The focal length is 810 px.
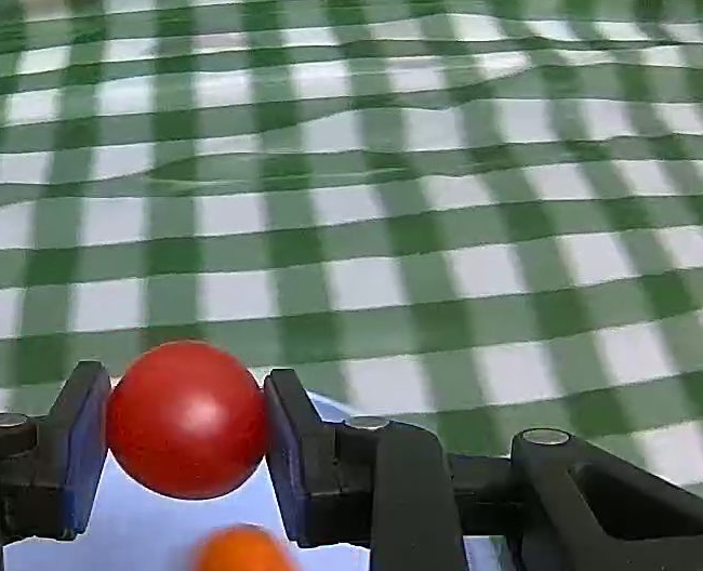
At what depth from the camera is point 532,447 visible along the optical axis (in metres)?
0.10

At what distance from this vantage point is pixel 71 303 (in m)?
0.37

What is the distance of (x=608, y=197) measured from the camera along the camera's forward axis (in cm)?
44.1

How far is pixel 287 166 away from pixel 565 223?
15.7 centimetres

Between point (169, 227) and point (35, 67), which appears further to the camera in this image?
point (35, 67)

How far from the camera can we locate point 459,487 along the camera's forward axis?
9.7 cm

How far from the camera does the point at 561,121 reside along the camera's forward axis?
1.604ft

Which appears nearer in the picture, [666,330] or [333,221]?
[666,330]

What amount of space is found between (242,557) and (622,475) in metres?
0.19

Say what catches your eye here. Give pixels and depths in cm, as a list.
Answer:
- red tomato [187, 419]: 12.9 cm
- orange fruit [244, 561]: 25.2 cm
- pale blue plate [131, 538]: 28.8 cm
- checked cloth [304, 13]: 55.6 cm

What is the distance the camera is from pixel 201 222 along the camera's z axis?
0.41m

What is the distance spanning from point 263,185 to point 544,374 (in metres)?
0.18

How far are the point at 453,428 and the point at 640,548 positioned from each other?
0.894ft

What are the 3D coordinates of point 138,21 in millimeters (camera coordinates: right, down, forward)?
(-148, -188, 538)

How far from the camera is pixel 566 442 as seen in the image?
0.10 metres

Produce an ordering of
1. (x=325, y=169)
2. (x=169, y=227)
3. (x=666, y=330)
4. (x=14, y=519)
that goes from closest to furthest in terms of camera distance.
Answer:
(x=14, y=519) → (x=666, y=330) → (x=169, y=227) → (x=325, y=169)

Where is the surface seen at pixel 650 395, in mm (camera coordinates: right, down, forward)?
(139, 52, 355)

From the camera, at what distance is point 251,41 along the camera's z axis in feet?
1.75
